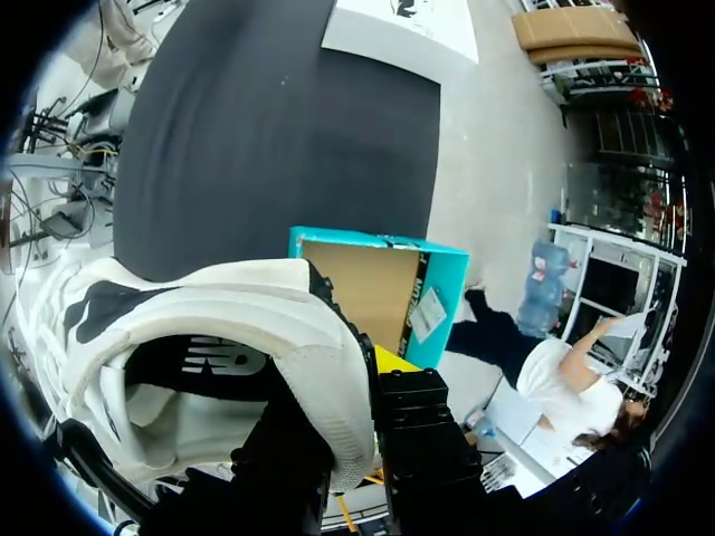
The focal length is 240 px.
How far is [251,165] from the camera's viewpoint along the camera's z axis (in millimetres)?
371

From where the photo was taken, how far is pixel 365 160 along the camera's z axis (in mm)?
439

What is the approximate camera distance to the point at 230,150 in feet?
1.147

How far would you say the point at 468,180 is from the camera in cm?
144.8

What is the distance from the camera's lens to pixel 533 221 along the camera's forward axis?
5.982 feet

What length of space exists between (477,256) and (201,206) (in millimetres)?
1746

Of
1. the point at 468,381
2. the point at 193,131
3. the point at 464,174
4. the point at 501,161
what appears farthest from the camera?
the point at 468,381

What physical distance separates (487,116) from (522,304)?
186.5cm

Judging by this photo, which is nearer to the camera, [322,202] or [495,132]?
[322,202]

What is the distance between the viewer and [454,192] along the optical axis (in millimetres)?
1427

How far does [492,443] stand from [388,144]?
3411 millimetres

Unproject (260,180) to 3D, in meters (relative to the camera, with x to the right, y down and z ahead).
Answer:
(-0.175, -0.149, 0.384)

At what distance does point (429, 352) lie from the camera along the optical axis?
44.8 centimetres

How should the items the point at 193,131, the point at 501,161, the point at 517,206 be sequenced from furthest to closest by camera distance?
1. the point at 517,206
2. the point at 501,161
3. the point at 193,131

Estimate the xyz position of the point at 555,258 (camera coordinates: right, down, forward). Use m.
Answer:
(1.882, -0.039, 1.672)

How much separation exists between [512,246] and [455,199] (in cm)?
82.6

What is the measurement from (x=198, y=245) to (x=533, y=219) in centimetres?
250.2

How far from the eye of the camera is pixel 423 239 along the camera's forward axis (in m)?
0.523

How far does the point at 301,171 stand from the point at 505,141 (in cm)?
191.5

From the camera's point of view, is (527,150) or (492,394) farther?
(492,394)

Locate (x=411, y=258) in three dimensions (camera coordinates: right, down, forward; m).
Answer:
(0.118, -0.009, 0.513)

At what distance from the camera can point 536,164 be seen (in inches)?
66.73

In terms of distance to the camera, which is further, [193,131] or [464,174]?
[464,174]
